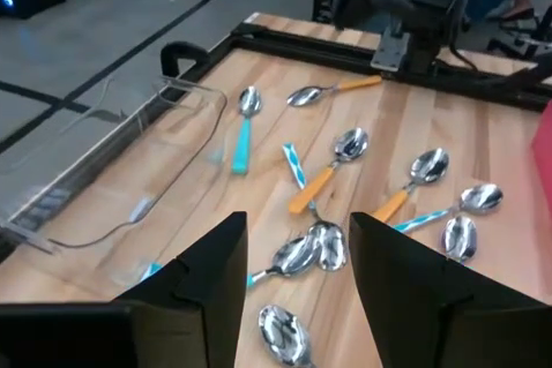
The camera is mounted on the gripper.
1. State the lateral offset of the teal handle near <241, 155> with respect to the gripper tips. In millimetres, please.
Left: 43 mm
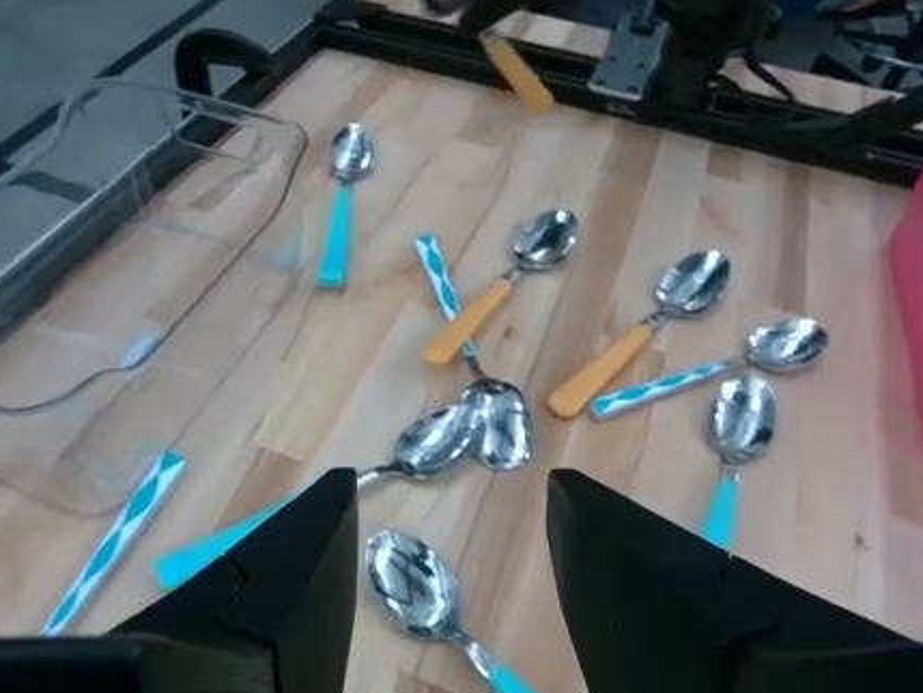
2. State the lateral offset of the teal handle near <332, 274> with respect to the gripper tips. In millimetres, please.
Left: 52 mm
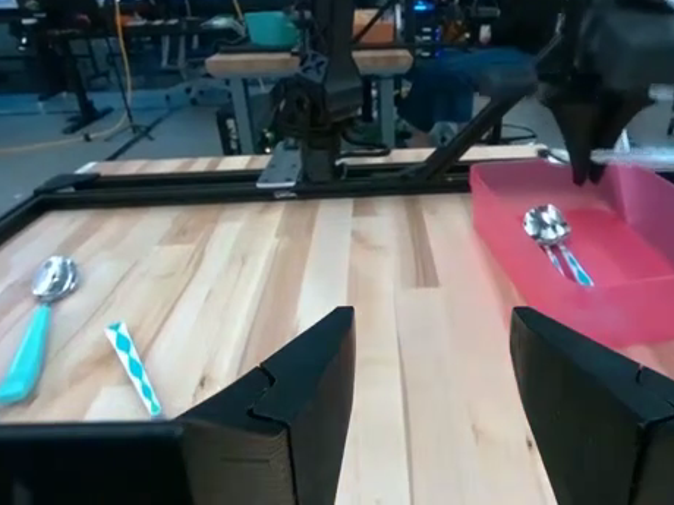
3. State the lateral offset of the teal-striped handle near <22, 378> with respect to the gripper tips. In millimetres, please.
Left: 275 mm
